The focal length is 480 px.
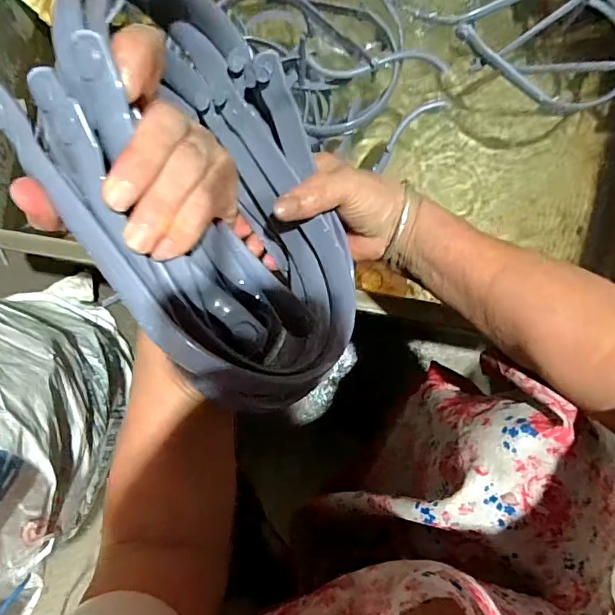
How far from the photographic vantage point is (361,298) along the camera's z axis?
1.647ft

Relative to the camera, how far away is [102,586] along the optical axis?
244 millimetres

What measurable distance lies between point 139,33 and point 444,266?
0.236 m

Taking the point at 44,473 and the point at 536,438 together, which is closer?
the point at 536,438

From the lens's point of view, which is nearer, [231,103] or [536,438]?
[536,438]

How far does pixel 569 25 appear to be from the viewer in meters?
0.678

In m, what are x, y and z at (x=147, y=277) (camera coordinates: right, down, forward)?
(-0.076, -0.014, 0.221)

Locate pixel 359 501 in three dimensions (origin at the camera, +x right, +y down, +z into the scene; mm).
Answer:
(41, 158, 378)

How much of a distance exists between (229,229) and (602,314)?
0.227 metres

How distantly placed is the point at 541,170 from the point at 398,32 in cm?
28.1

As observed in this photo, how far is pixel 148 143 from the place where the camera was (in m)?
0.202

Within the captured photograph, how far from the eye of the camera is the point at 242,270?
0.256 metres

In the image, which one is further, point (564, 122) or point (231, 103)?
point (564, 122)

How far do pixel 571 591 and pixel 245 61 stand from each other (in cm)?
41.1

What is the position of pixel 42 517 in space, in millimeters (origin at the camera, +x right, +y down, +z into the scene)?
(-236, 187, 387)

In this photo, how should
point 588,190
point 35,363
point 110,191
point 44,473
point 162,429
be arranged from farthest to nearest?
point 588,190 → point 35,363 → point 44,473 → point 162,429 → point 110,191

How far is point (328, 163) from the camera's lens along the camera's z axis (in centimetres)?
36.4

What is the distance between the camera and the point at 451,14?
642 mm

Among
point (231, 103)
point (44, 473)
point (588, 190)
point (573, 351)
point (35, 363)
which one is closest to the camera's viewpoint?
point (573, 351)

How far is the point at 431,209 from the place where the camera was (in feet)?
1.192

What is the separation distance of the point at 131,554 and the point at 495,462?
237 millimetres

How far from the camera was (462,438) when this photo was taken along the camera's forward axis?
1.134 ft

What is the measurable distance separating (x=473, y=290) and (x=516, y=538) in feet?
0.540
